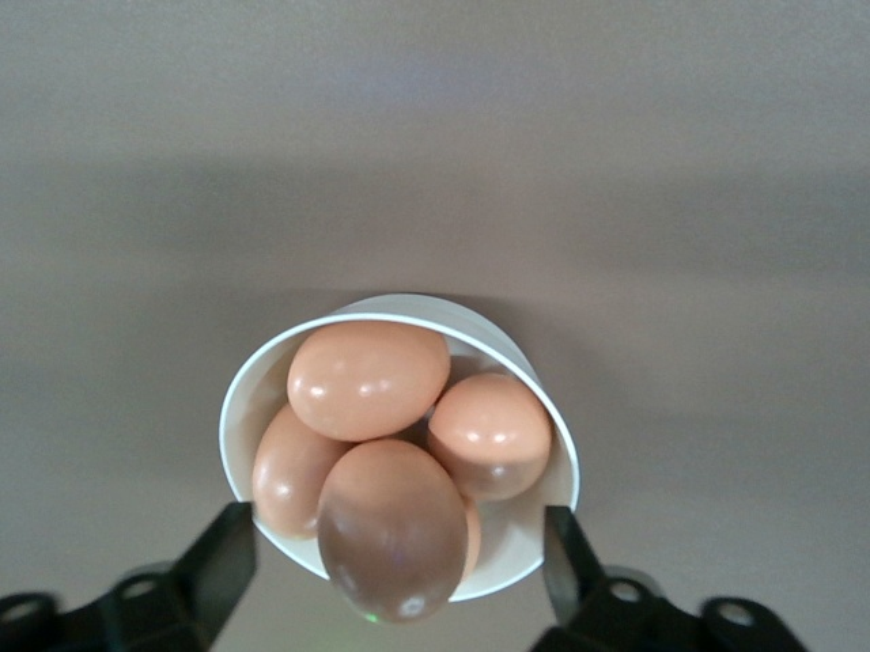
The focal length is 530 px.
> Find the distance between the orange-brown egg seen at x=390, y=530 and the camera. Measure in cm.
About 14.4 centimeters.
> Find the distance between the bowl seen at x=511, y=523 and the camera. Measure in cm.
About 18.6 centimeters.
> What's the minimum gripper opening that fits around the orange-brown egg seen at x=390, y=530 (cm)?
Something like 4.3 centimeters.
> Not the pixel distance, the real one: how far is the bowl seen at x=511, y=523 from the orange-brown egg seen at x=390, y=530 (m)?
About 0.059 meters apart.
